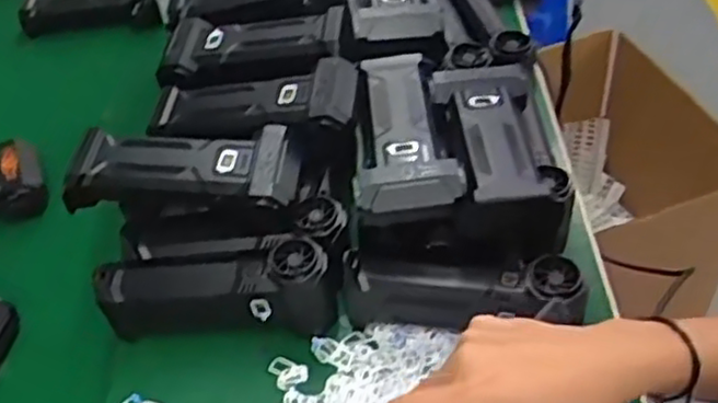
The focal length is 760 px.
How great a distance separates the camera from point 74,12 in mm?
823

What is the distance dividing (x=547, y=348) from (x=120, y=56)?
0.66 metres

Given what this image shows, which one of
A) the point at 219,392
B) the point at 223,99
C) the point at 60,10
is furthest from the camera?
the point at 60,10

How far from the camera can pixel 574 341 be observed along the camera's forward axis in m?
0.39

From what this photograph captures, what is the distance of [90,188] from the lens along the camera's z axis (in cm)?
52.2

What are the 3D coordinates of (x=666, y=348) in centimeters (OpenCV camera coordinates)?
(15.5, 7.4, 38.4)

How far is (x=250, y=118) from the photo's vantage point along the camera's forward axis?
1.806 ft

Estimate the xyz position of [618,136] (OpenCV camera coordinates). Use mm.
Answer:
(445, -112, 1302)

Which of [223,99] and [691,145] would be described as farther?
[691,145]

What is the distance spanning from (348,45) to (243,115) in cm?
10.6

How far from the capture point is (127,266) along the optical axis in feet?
1.71

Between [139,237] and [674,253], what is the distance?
0.76 m

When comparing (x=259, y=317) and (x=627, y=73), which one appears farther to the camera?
(x=627, y=73)

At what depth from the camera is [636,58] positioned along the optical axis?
122.2 centimetres

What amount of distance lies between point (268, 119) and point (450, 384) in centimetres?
25.5

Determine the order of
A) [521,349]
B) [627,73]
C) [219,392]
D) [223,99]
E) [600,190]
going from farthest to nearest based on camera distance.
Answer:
[600,190]
[627,73]
[223,99]
[219,392]
[521,349]

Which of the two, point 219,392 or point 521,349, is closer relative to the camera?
point 521,349

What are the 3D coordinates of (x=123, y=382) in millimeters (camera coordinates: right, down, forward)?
(-162, 124, 523)

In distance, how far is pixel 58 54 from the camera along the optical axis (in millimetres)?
870

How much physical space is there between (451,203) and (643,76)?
0.89m

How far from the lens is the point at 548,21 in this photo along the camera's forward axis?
1.77 meters

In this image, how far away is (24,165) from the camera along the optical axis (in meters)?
0.66

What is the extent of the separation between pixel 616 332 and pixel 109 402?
33.4 cm
